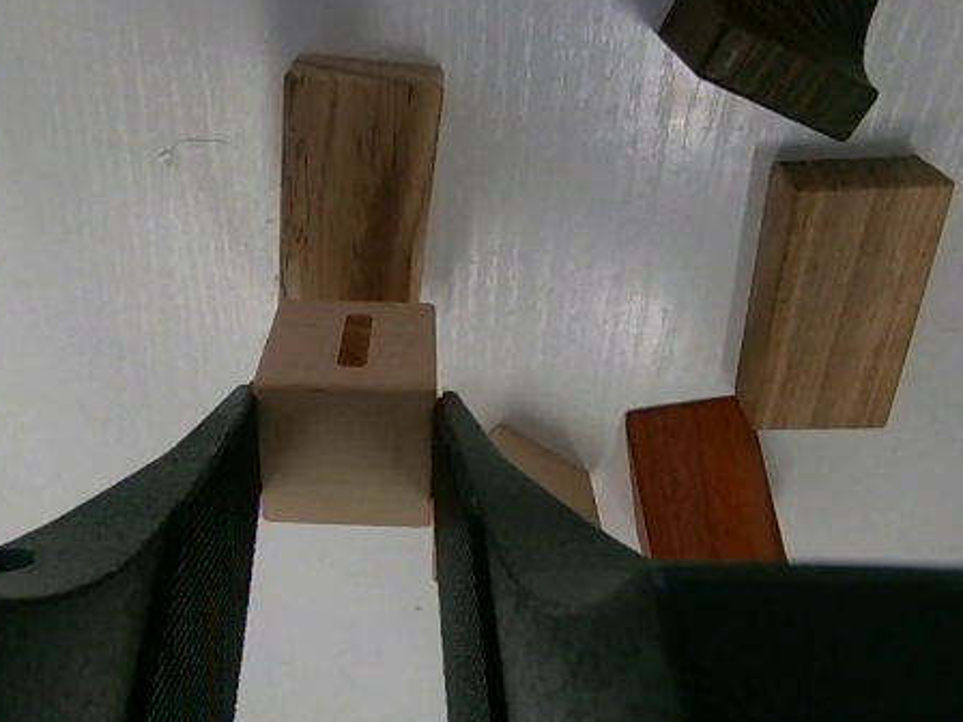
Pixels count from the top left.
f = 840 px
Input: If this photo were flipped horizontally, which side of the light tan cube at column 345, row 385 would the tan oak block at column 850, row 226 appear on, left or right?
[A] left
[B] right
Output: [A] left
Input: To approach the tan oak block at column 850, row 226 from the side facing the light tan cube at column 345, row 385, do I come in from the left or right, in the camera view?
[A] left
[B] right
Output: [A] left
Input: Which of the light tan cube at column 345, row 385 or the tan oak block at column 850, row 226 has the larger y coordinate if y increases upward in the image?
[A] the tan oak block
[B] the light tan cube
Output: [A] the tan oak block
